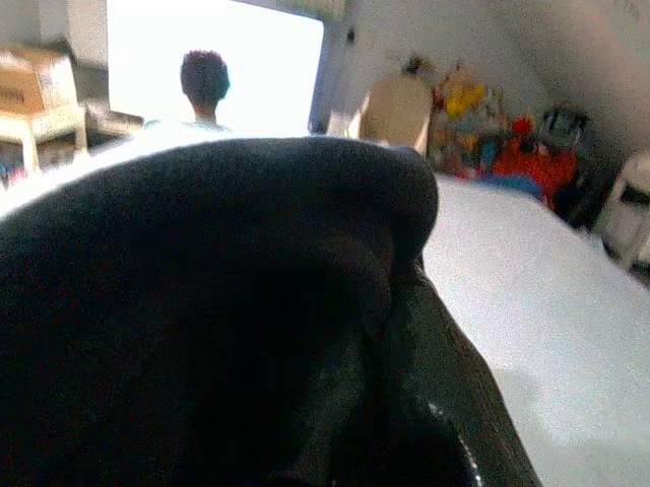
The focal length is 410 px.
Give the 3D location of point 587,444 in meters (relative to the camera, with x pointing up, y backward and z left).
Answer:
(-0.132, -0.260, -0.169)

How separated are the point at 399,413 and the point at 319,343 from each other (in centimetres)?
1.5

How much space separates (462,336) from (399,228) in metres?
0.02

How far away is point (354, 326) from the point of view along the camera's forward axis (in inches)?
2.44

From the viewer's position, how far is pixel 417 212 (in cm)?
6.9

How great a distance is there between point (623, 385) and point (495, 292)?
5.09 inches

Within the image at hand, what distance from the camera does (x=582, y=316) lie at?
0.42 metres

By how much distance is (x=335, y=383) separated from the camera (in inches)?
2.26

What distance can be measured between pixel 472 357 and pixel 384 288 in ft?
0.05

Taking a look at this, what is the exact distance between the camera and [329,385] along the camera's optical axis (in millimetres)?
57

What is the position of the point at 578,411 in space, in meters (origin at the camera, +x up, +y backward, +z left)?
(-0.121, -0.286, -0.180)

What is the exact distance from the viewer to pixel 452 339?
0.200ft

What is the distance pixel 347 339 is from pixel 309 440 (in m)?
0.01

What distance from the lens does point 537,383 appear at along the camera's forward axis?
30.4 cm

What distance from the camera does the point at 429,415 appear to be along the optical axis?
5.4cm

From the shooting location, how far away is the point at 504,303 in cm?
40.3

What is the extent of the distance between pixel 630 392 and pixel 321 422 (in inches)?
14.77

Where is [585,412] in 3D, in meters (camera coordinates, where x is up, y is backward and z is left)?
(-0.123, -0.287, -0.185)
